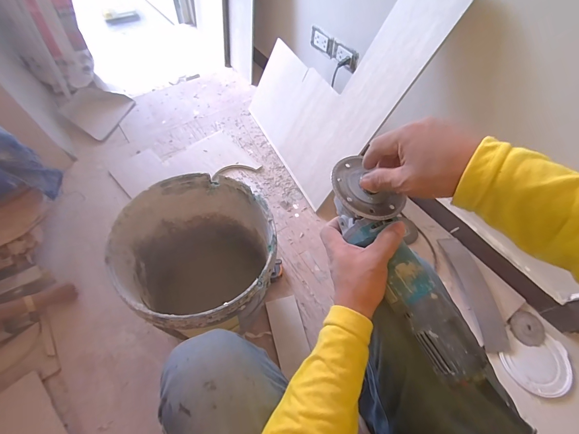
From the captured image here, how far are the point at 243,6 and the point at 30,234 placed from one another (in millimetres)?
1137

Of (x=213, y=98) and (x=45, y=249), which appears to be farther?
(x=213, y=98)

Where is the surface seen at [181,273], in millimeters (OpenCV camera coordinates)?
(-277, 144, 771)

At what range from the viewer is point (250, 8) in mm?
1224

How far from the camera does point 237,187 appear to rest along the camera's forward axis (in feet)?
2.115

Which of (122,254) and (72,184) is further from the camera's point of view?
(72,184)

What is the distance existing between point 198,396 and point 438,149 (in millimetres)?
350

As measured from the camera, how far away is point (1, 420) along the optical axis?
0.642 m

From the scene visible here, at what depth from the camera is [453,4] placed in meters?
0.635

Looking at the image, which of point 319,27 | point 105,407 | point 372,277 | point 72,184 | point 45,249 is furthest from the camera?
point 319,27

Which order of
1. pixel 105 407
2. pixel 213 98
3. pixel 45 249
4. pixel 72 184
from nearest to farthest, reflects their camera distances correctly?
1. pixel 105 407
2. pixel 45 249
3. pixel 72 184
4. pixel 213 98

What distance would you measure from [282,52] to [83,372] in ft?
3.774

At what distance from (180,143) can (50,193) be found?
0.521 m

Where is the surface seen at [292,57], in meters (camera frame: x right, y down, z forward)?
(0.009, -0.561, 1.055)

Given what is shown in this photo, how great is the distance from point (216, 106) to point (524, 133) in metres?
1.106

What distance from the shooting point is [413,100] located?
2.802 ft

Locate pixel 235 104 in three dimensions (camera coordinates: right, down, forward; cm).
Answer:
(-23.8, -49.8, 133.1)

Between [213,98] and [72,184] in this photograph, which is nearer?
[72,184]

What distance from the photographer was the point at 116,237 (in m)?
0.560

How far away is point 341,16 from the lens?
3.262 feet

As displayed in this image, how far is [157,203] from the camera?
64.2 centimetres

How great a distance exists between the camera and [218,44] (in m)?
1.647

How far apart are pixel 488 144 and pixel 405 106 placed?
2.264 ft
